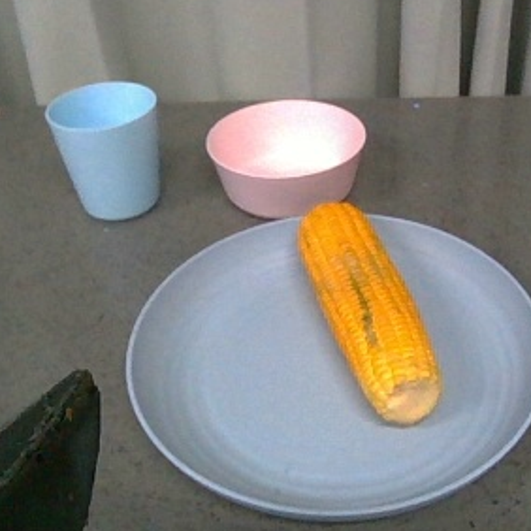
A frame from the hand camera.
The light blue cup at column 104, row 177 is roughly 6.4 cm across.
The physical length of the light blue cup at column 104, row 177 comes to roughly 10.0 cm.
